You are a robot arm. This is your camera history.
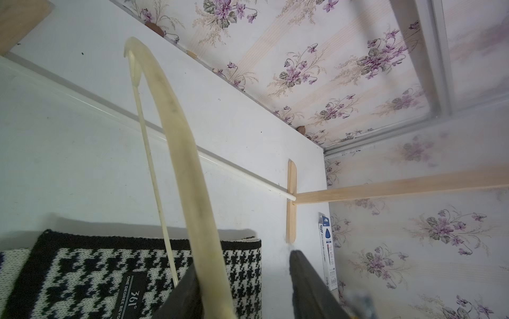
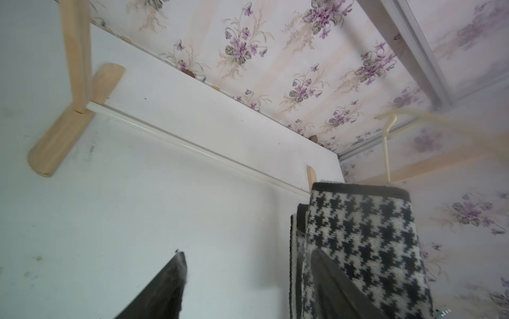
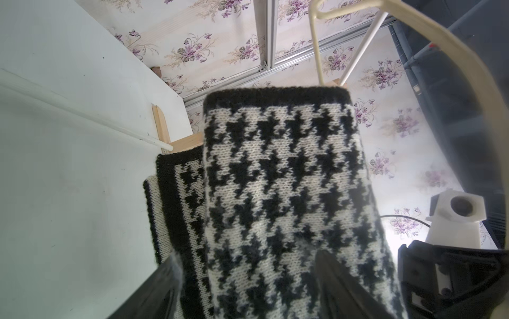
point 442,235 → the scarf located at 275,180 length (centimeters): 25.7
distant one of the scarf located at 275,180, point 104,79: point 104,79
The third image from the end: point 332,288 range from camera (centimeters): 55.4
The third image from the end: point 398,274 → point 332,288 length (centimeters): 21.9
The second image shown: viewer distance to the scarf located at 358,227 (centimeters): 23.6
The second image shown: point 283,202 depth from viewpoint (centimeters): 48.9
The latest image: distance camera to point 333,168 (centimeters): 11.3
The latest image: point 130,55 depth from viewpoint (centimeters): 43.6
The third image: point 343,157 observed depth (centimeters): 11.4
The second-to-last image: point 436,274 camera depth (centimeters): 55.2
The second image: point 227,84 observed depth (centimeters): 54.0
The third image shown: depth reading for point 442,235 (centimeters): 21.8
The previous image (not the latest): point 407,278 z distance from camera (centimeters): 19.8
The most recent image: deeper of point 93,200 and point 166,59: point 166,59
